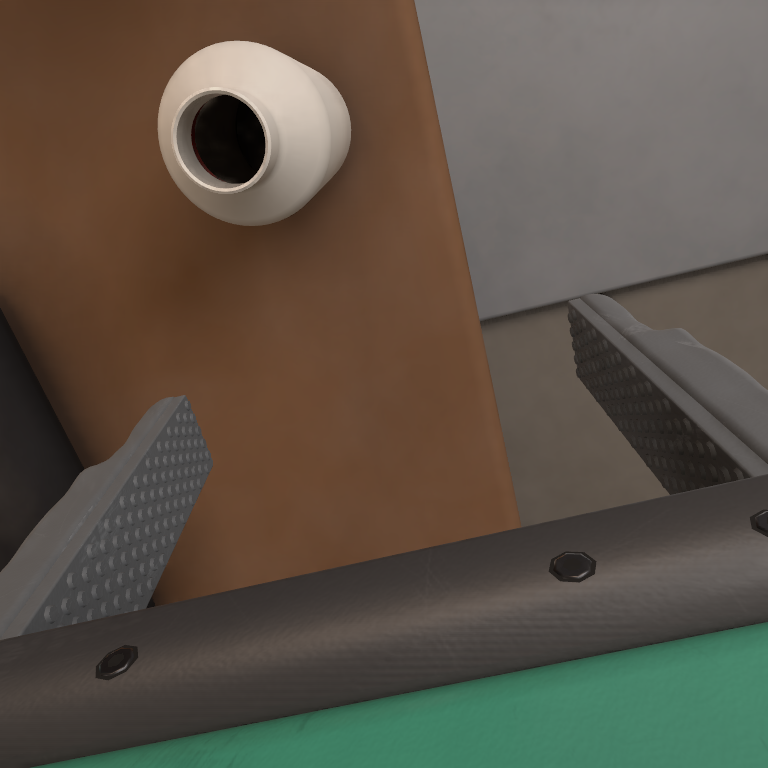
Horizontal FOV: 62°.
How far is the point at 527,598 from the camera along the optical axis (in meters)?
0.064

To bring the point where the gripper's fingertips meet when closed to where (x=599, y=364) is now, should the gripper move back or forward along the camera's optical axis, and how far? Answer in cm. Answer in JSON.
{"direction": "back", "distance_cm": 3.1}

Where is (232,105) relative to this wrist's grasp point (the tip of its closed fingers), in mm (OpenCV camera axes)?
(-53, -98, 40)

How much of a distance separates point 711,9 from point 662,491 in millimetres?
772

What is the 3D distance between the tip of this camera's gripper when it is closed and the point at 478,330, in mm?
100

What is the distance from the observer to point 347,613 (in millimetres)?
68

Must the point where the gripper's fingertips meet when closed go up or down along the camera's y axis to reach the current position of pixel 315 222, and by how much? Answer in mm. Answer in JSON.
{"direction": "up", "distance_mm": 64}

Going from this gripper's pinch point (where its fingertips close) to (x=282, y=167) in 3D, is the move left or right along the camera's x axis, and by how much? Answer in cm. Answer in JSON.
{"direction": "left", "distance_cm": 2.4}

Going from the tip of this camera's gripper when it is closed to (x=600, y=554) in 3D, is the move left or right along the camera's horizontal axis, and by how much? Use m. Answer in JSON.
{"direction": "right", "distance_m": 0.023}

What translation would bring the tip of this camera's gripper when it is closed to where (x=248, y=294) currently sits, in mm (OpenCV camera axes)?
(-55, -38, 80)

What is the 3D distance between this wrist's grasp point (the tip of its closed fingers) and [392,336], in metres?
0.088

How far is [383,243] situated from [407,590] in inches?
7.98

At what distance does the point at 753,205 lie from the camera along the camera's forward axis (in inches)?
37.72

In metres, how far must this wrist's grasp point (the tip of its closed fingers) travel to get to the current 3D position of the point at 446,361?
0.094

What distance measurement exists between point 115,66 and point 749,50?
37.15 inches

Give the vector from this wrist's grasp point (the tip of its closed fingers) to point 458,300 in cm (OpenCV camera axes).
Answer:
(3.1, -3.5, 7.9)

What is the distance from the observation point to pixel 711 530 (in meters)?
0.066

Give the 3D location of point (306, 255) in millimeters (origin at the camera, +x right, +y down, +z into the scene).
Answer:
(-31, -52, 259)

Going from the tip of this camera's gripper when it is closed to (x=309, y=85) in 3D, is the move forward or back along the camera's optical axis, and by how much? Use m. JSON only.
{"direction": "back", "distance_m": 0.030}

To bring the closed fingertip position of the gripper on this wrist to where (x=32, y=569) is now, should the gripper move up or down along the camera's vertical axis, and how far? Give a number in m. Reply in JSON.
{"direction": "down", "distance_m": 0.032}
